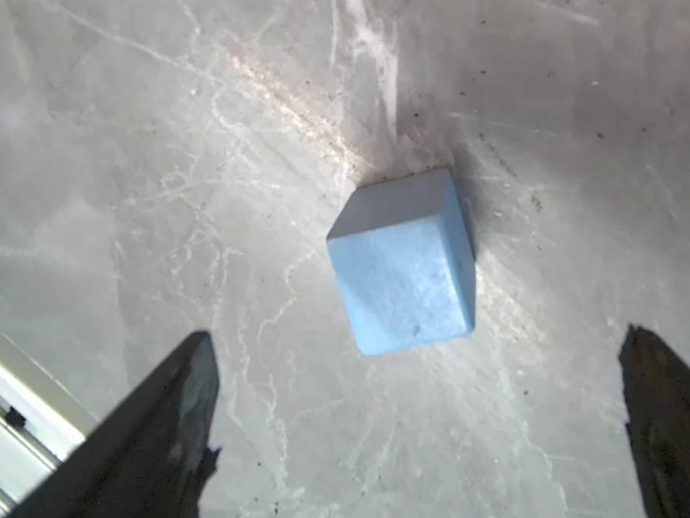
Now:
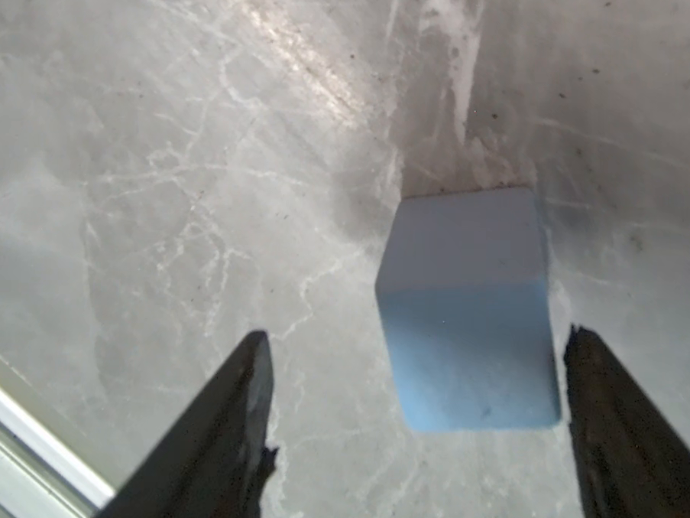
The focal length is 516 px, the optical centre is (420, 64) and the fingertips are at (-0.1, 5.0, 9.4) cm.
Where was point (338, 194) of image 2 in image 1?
[307, 192]
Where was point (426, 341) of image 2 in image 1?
[365, 277]
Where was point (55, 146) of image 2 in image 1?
[90, 180]
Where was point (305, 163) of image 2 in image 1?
[280, 170]
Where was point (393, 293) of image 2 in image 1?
[337, 243]
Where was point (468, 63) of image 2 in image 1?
[392, 77]
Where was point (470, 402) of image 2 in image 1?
[404, 322]
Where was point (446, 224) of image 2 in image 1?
[386, 200]
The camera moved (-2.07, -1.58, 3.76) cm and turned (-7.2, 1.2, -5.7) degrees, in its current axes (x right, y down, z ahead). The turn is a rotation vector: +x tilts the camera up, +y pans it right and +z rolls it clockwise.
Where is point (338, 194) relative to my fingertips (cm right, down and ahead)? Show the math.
Same point in image 1: (307, 192)
Lens distortion: small
Without the rotation = (307, 192) rotated by (7.2, -1.2, 5.7) degrees = (289, 113)
Parallax in y = 113 - 194 = -81 px
Pixels from centre = 113 - 64 = 49 px
Depth = (focal length * move down - pixels from centre * move ahead) / parallax = (516 * (-1.58) - 49 * 3.76) / (-81) = (-815.28 - 184.24) / (-81) = -999.52 / (-81) = 12.3 cm
Right of the camera: about -2.0 cm
Down from the camera: about 2.9 cm
Offset = (right, down, depth) - fingertips = (-2.0, 2.9, 12.3) - (-0.1, 5.0, 9.4) = (-1.9, -2.1, 2.9) cm
Between the fingers? no
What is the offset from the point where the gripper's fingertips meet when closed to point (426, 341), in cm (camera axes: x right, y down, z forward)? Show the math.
Same point in image 1: (365, 277)
Lens distortion: small
Without the rotation = (365, 277) rotated by (7.2, -1.2, 5.7) degrees = (340, 198)
Parallax in y = 198 - 341 = -143 px
Pixels from centre = 198 - 64 = 134 px
Depth = (focal length * move down - pixels from centre * move ahead) / parallax = (516 * (-1.58) - 134 * 3.76) / (-143) = (-815.28 - 503.84) / (-143) = -1319.12 / (-143) = 9.2 cm
Right of the camera: about 0.1 cm
Down from the camera: about 4.7 cm
Offset = (right, down, depth) - fingertips = (0.1, 4.7, 9.2) - (-0.1, 5.0, 9.4) = (0.2, -0.3, -0.2) cm
Between the fingers? yes
